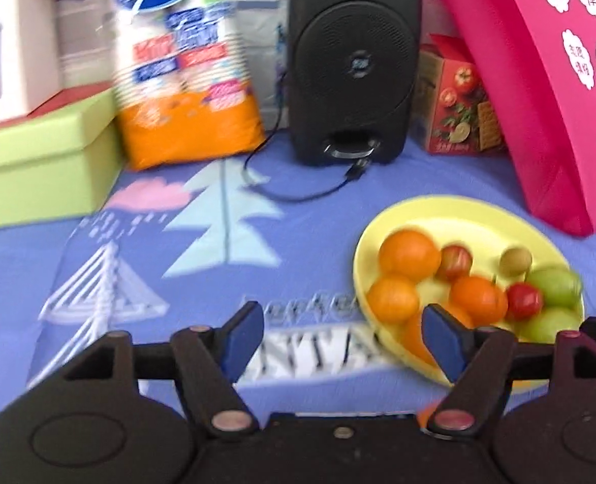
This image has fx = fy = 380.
farther from camera: point column 490, row 11 than point column 422, row 158? Return a boolean.
false
farther from camera: point column 37, row 132 than point column 285, row 186? Return a boolean.
false
farther from camera: point column 274, row 66 than point column 545, row 164? Return a boolean.
true
How much distance separates the camera from point column 128, row 303?
About 24.3cm.
Point column 285, row 186 is how far from point column 545, row 164?
That's roughly 24.9cm.
